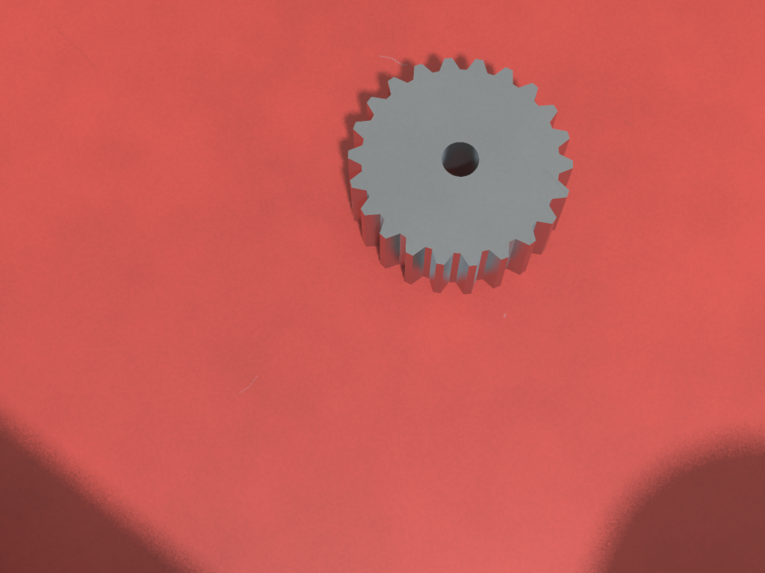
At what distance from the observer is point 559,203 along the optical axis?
0.985 ft

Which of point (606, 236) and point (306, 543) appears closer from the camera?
point (306, 543)

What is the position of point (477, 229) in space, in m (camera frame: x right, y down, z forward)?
(0.022, -0.013, 0.295)

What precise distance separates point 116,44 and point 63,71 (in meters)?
0.01

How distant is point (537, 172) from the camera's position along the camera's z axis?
0.980ft

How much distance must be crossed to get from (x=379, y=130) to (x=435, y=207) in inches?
0.91

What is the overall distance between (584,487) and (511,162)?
0.254ft

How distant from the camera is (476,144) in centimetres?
30.1

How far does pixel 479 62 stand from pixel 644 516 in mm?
113

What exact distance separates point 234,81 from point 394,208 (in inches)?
2.50

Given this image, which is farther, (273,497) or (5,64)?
(5,64)

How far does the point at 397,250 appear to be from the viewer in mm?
305

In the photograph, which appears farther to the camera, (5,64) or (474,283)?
(5,64)

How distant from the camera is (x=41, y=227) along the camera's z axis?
31.9 cm

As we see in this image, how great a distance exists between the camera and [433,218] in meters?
0.29

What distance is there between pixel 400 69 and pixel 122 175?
7.6cm

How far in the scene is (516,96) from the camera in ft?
1.00

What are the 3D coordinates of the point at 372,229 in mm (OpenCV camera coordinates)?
(-2, -14, 305)

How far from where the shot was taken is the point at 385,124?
0.992 feet

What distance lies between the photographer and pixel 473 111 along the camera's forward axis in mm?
303

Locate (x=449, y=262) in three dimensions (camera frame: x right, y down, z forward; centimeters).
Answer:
(1.5, -0.5, 29.7)
